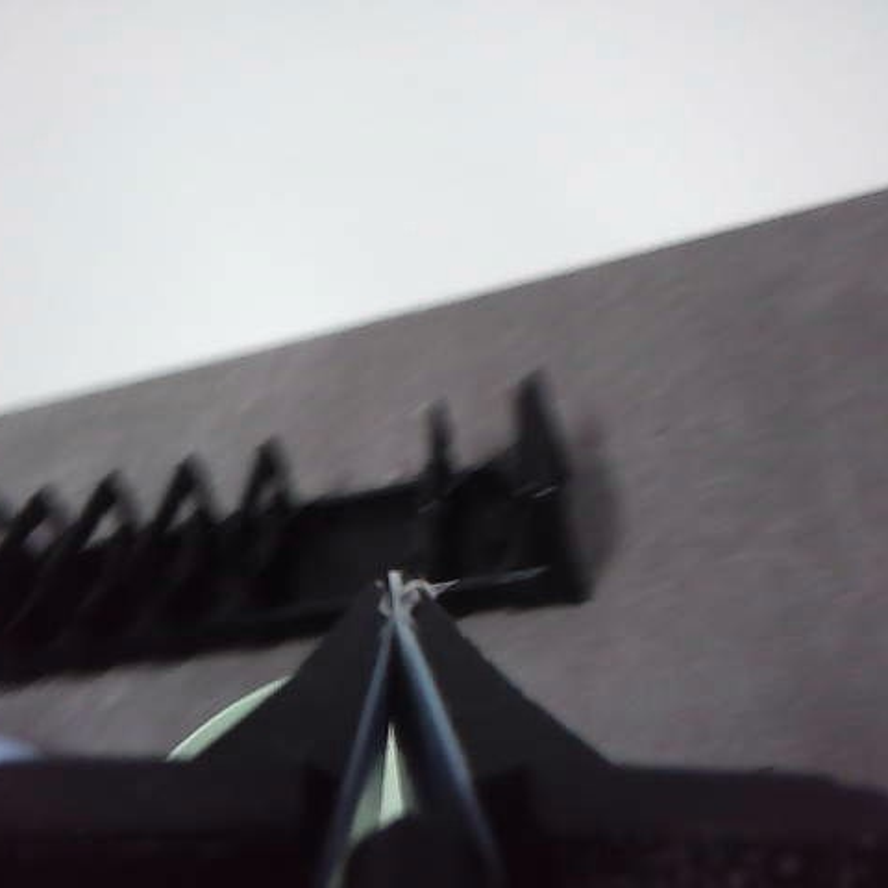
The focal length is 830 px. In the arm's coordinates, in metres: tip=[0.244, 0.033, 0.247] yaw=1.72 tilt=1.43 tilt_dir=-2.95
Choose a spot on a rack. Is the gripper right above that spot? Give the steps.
Rack: pixel (261, 544)
Where the gripper would land: below the picture
Gap right in the picture ≈ -0.145 m
Gap up in the picture ≈ 0.310 m
Picture right, in the arm's axes = (cos(yaw), sin(yaw)) = (cos(1.72), sin(1.72)) = (-0.149, 0.989)
Picture up, in the arm's axes = (-sin(yaw), cos(yaw)) = (-0.989, -0.149)
Move = gap right * picture right + gap up * picture up = -0.145 * (-0.149, 0.989) + 0.310 * (-0.989, -0.149) = (-0.285, -0.190) m
Goal = tip + move = (0.244, 0.033) + (-0.285, -0.190) = (-0.041, -0.157) m
Distance to move = sqrt((-0.285)^2 + (-0.190)^2) = 0.343 m
Lined up (within 0.02 m)? 0.343 >= 0.02, so no
